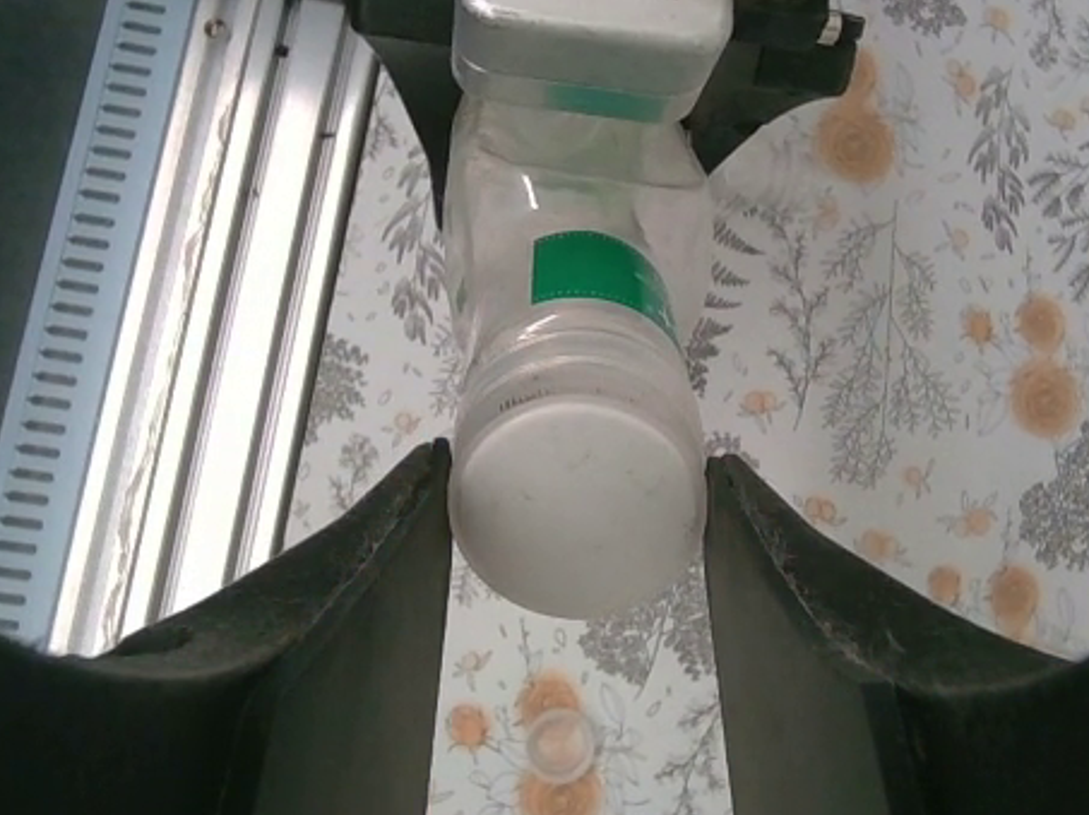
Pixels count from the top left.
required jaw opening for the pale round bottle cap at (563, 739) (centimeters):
3
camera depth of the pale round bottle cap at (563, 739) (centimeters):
45
